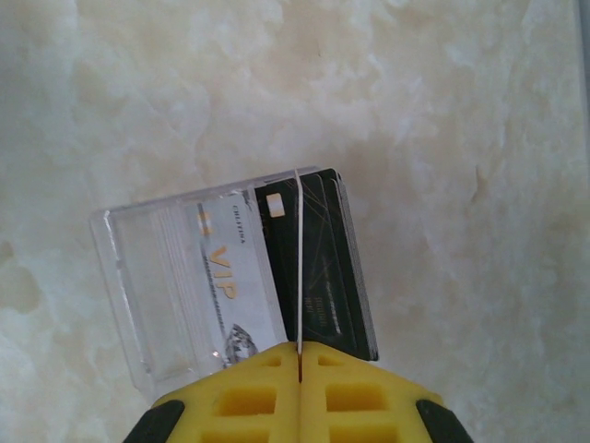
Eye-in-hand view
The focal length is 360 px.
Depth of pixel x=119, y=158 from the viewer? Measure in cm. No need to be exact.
20 centimeters from the camera.

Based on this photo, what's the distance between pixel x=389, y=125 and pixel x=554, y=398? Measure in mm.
~270 millimeters

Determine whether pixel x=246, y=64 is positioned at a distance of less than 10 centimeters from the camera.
no

